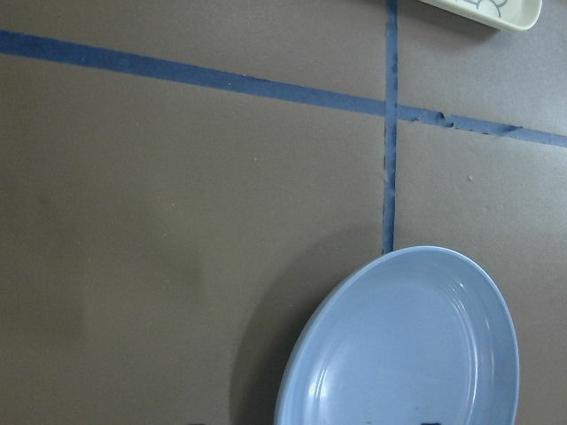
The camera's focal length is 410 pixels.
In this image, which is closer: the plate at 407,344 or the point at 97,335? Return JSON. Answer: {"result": "point at 97,335"}
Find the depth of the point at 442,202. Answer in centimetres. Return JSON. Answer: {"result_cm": 29}
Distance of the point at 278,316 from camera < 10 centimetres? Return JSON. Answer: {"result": false}
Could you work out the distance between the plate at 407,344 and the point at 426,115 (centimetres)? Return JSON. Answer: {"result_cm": 15}
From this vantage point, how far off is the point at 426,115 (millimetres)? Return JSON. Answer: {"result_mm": 281}
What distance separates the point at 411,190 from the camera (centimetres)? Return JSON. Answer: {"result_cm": 28}
